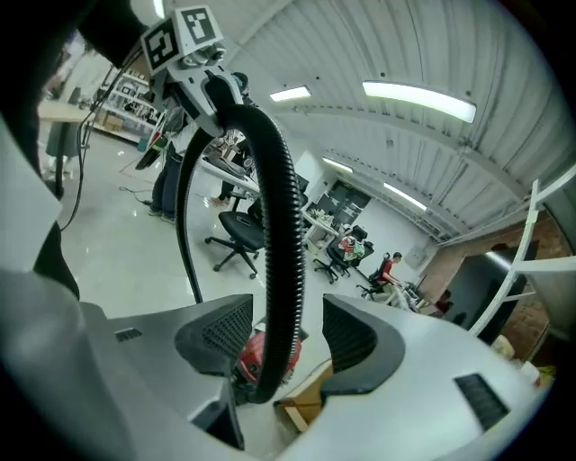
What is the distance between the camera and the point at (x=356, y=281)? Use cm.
371.3 cm
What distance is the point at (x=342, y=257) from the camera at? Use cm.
261.2 cm
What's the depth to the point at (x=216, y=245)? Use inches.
59.8 in
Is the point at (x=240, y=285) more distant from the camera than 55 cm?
yes
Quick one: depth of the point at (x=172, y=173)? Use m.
1.061 m
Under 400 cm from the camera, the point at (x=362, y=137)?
yes
